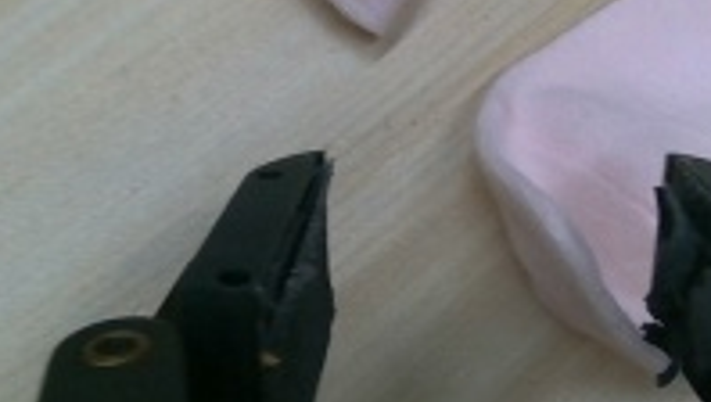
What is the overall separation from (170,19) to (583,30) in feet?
0.238

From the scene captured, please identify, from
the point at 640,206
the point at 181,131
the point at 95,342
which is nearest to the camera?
the point at 95,342

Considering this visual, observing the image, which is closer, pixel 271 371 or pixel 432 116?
pixel 271 371

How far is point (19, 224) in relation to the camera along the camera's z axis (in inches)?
5.00

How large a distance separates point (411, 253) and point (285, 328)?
5.4 cm

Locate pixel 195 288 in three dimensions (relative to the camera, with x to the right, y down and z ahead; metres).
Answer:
(-0.014, 0.008, 0.073)

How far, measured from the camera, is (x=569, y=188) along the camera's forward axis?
0.113 m

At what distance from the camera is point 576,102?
11.9cm

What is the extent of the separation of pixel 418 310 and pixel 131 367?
6.3 cm

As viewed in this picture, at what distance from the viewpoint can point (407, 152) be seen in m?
0.132

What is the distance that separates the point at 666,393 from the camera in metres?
0.122

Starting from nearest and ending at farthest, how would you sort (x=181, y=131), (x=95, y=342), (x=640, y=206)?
(x=95, y=342) < (x=640, y=206) < (x=181, y=131)

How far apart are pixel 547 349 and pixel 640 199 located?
0.029 meters

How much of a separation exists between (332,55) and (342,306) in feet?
0.144

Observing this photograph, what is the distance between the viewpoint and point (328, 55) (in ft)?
0.449

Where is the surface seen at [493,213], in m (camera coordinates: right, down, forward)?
(0.023, 0.002, 0.128)

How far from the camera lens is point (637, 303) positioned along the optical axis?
0.363ft

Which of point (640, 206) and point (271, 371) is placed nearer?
point (271, 371)

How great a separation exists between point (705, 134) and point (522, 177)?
0.036 meters

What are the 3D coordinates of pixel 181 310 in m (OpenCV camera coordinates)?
(-0.016, 0.010, 0.074)

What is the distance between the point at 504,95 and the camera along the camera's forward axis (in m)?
0.129

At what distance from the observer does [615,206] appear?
111 mm

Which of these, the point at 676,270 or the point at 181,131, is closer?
the point at 676,270
